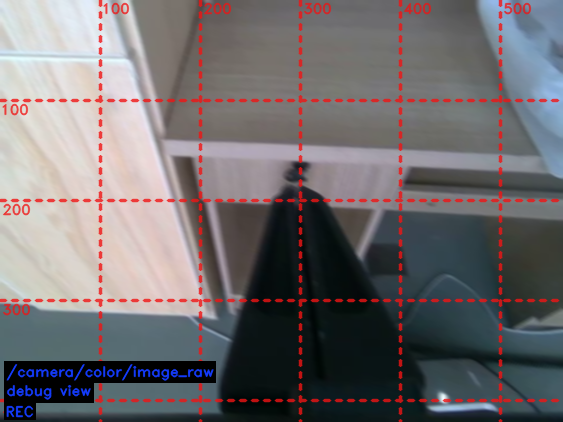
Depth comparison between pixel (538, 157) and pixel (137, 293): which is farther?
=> pixel (137, 293)
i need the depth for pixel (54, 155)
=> 19.5 inches
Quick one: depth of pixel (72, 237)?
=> 26.3 inches
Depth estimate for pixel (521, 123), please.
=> 20.7 inches
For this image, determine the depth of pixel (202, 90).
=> 20.7 inches
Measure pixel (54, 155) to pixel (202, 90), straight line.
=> 8.4 inches
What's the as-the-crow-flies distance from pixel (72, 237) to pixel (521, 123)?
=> 28.1 inches
